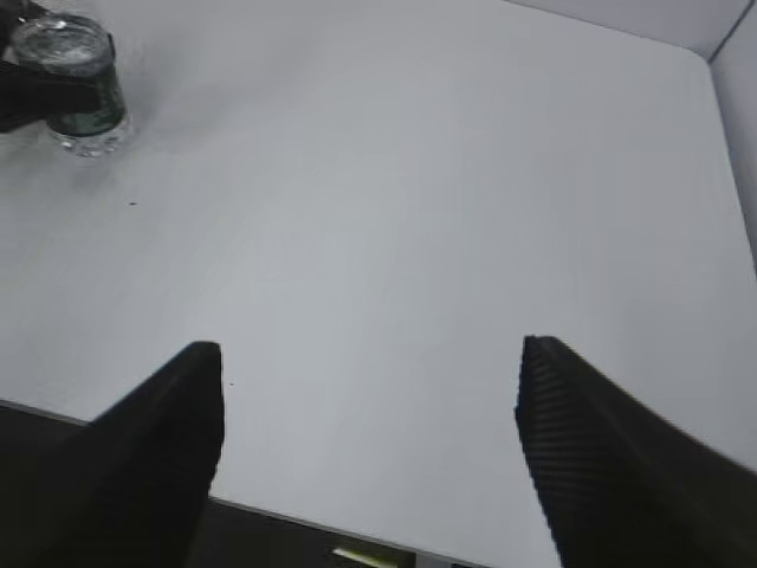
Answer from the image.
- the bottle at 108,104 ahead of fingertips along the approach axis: 35 centimetres
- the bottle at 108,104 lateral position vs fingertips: left by 19 centimetres
